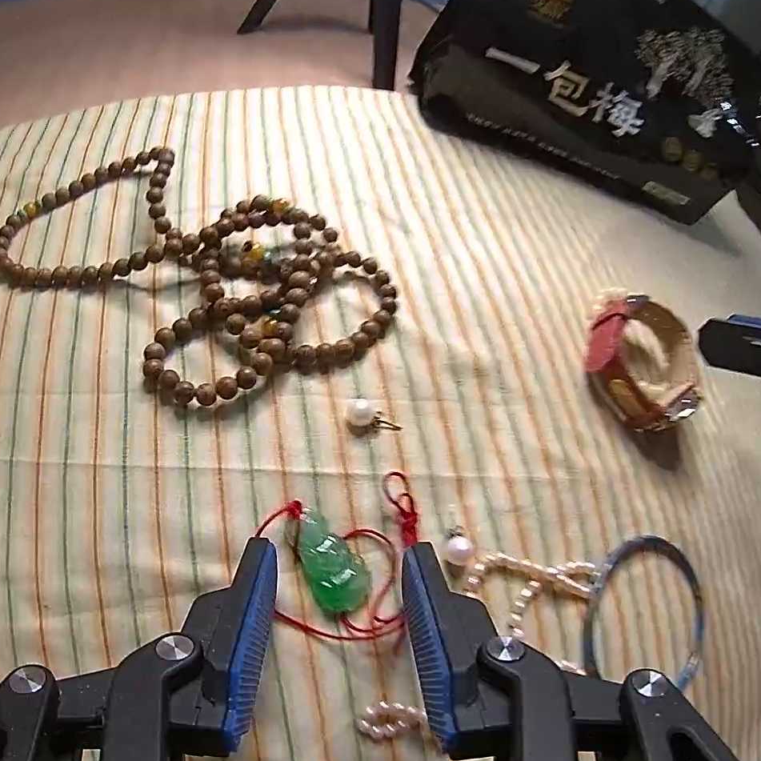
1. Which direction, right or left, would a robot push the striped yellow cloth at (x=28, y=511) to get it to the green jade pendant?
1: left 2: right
2: right
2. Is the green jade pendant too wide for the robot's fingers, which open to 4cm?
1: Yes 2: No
2: No
